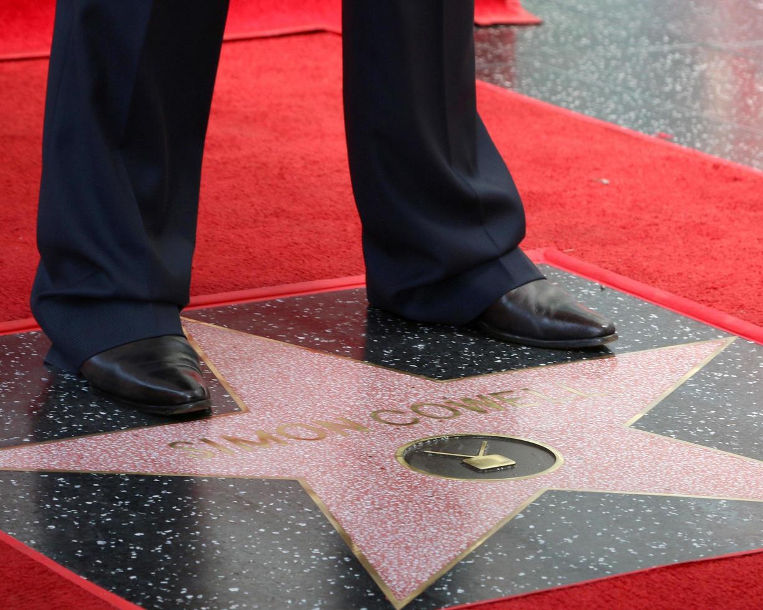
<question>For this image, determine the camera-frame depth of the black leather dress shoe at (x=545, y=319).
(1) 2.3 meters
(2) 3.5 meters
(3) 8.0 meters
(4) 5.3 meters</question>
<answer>1</answer>
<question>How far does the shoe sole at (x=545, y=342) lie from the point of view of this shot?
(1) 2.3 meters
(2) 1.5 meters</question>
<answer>1</answer>
